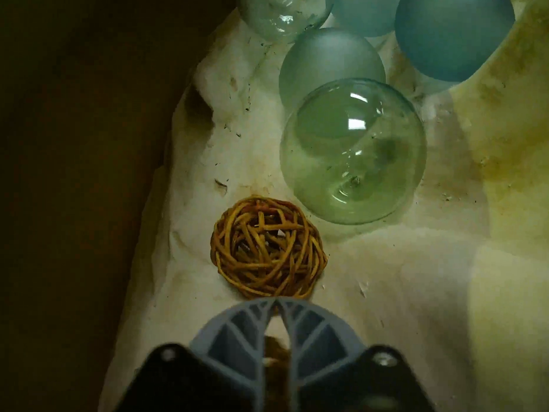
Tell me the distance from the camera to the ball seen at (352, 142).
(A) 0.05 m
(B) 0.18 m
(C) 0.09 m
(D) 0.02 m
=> (B) 0.18 m
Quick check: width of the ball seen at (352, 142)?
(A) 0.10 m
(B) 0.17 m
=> (A) 0.10 m
